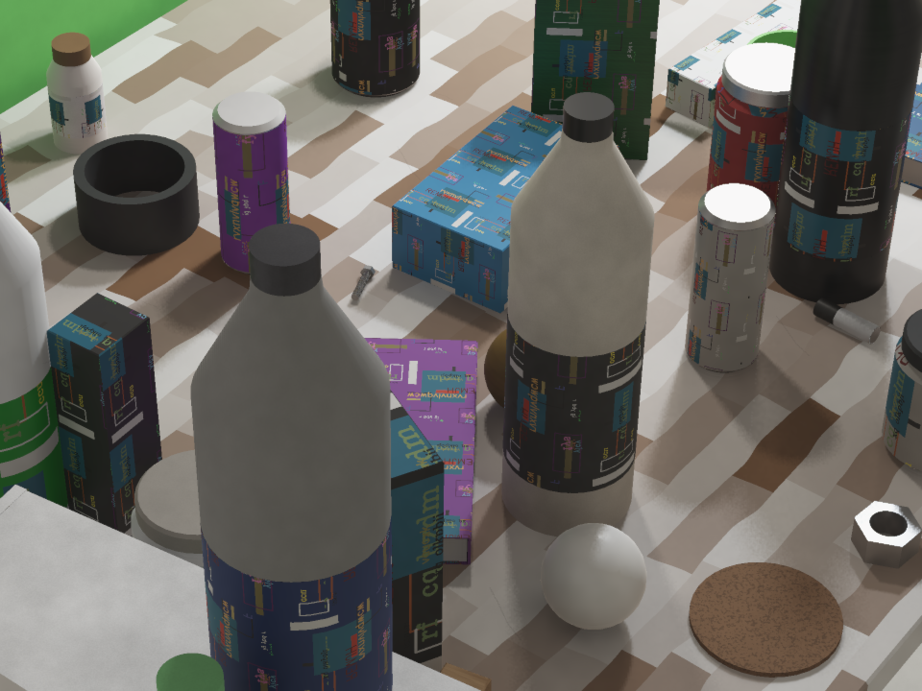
Input: Compute the depth of the coaster seen at (765,619) in camera coordinates. Report lengths in feet.
Output: 4.9
Input: How far back from the lens is the can seen at (729,277) (feet)?
Output: 5.4
Input: distance from camera to the surface at (339,548) (feet)?
Output: 3.5
Input: the bottle seen at (295,484) vs the surface at (217,30), which is further away
Output: surface at (217,30)
Input: Depth of the surface at (398,631) from the viewer (feet)?
Output: 4.6
